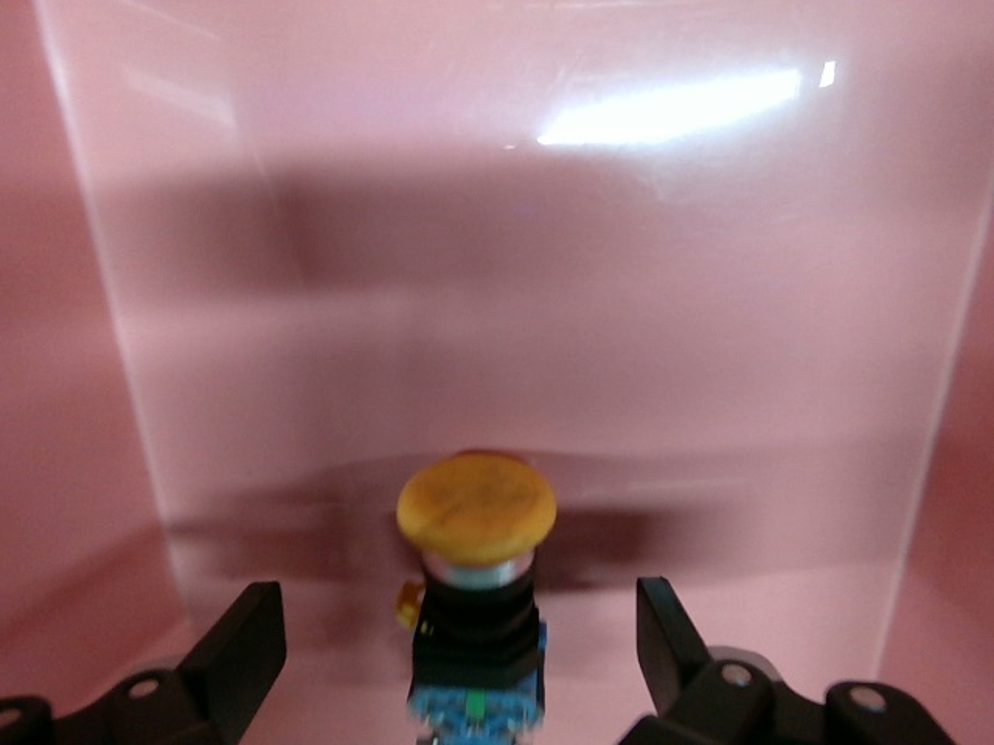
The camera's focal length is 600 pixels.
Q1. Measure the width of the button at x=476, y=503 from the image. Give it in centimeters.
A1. To grasp the button at x=476, y=503, the gripper must open about 4.3 cm.

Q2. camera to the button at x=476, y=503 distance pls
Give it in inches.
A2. The button at x=476, y=503 lies at roughly 6.3 in from the camera.

